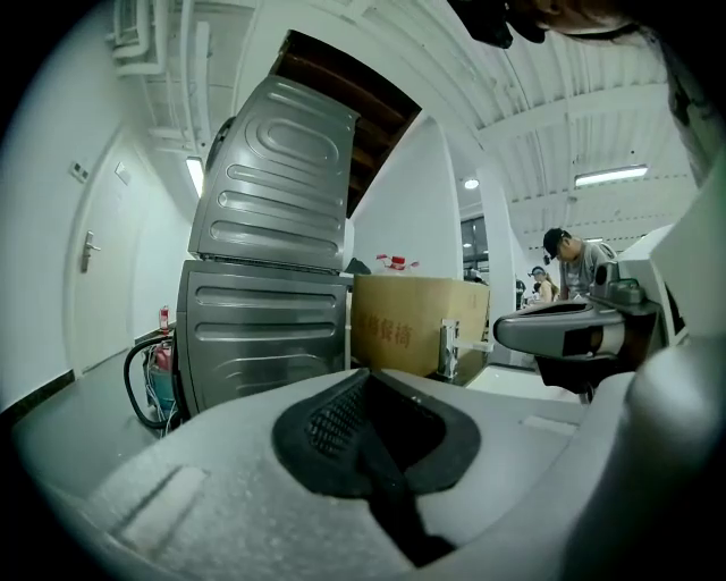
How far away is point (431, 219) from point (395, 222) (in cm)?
37.2

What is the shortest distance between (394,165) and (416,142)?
315mm

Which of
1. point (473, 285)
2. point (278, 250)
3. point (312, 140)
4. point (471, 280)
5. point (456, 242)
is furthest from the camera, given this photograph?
point (471, 280)

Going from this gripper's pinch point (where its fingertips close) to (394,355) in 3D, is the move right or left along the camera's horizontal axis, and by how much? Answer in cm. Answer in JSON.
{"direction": "right", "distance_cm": 10.1}

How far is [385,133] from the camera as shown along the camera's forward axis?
1.296 m

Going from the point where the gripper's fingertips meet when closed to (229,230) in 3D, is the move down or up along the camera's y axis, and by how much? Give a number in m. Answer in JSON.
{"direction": "up", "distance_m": 0.200}

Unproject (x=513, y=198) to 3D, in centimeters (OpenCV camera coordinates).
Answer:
(256.2, -156.7, 225.0)

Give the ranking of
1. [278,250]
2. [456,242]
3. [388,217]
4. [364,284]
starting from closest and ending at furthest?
[278,250], [364,284], [456,242], [388,217]

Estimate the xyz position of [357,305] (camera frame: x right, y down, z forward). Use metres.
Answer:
(-0.047, 0.096, 0.875)

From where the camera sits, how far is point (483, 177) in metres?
1.518

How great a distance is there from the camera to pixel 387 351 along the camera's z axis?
26.93 inches

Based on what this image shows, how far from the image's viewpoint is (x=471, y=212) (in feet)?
15.428

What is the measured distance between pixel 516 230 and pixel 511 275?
3.048m

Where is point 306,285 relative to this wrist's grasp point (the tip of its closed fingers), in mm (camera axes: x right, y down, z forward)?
(-190, -59, 390)

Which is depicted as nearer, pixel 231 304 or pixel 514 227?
pixel 231 304

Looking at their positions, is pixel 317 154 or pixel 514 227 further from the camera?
pixel 514 227

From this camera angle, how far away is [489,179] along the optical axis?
1.471m

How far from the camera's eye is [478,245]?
5165 millimetres

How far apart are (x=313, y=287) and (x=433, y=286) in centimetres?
39.2

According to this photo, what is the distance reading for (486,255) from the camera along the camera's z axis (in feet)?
16.293

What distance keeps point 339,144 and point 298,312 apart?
2.160 ft

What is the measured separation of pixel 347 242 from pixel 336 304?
23.5 cm

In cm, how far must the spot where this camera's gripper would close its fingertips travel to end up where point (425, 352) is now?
52.0

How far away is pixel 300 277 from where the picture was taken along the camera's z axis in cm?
48.7

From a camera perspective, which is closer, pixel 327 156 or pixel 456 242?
pixel 327 156

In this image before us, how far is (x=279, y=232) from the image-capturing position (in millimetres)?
448

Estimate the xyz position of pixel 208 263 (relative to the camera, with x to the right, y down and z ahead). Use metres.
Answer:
(-0.393, -0.058, 0.332)
